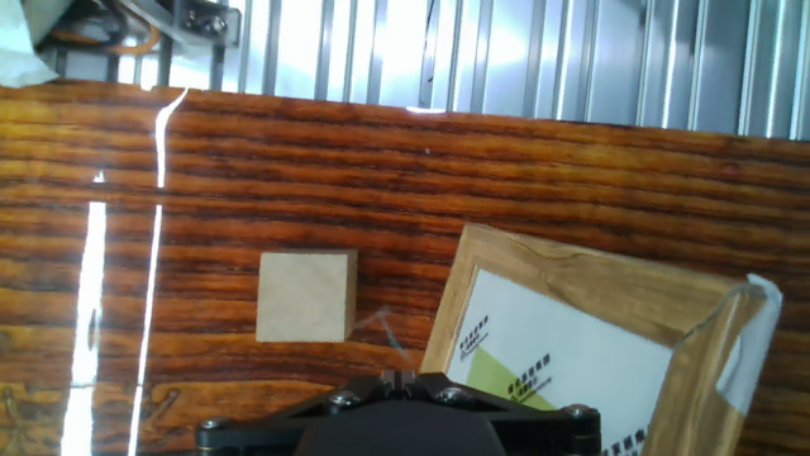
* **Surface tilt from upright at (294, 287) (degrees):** 90 deg
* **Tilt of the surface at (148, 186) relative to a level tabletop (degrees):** 0 deg
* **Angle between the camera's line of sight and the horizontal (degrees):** 89 deg
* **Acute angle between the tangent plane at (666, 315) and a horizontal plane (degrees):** 78 deg
